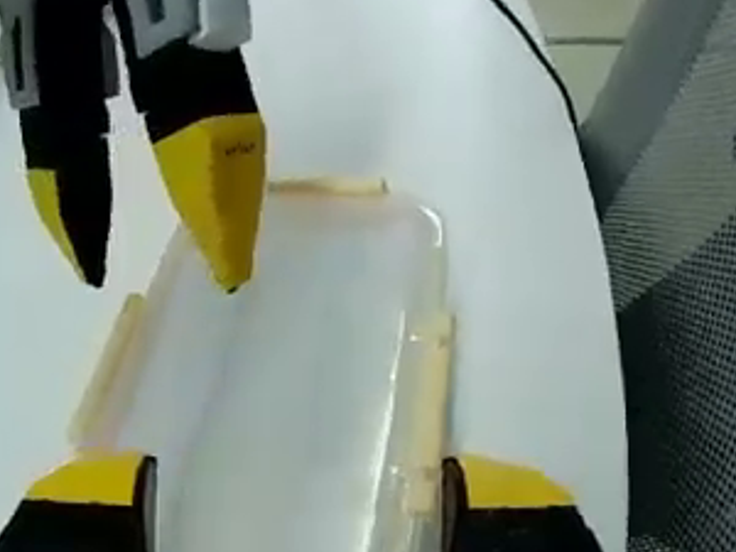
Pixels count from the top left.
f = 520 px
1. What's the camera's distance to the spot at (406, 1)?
around 18.0 inches
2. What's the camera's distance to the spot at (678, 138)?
around 9.1 inches
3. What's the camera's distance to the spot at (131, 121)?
around 15.6 inches
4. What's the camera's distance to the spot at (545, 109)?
around 12.8 inches
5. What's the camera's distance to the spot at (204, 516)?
around 7.6 inches
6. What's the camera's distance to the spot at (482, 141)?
around 12.3 inches
